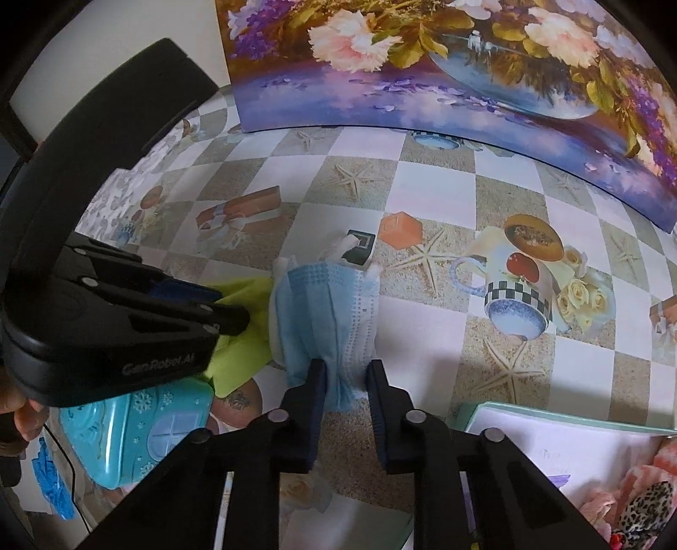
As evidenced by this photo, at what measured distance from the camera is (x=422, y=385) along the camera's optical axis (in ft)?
0.44

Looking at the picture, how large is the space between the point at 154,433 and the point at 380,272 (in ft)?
0.53

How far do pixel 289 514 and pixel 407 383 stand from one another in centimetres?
11.0

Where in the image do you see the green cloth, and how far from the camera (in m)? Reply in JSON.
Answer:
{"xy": [241, 351], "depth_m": 0.152}

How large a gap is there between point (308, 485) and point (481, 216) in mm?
211

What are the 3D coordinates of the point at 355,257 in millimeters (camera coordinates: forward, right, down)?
(169, 8, -27)

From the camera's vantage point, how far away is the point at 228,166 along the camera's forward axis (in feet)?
0.80

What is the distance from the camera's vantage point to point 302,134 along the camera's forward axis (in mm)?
237

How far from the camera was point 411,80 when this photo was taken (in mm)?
168

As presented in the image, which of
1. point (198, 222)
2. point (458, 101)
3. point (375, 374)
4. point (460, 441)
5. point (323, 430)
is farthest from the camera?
point (198, 222)

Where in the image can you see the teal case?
(136, 427)

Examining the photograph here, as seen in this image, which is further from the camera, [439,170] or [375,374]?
[439,170]

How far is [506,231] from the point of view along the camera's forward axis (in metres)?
0.15

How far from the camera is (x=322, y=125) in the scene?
23.8 cm

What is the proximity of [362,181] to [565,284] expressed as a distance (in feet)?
0.57

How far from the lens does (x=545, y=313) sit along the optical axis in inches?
5.14

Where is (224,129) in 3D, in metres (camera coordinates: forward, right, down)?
(0.291, -0.173, -0.245)

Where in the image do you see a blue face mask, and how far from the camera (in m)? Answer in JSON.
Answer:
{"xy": [330, 305], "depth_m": 0.126}

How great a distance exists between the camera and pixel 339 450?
0.419ft

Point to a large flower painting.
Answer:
(423, 64)

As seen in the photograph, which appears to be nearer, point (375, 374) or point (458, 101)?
point (375, 374)

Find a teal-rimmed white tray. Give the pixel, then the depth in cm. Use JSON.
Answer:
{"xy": [550, 417], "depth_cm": 8.8}
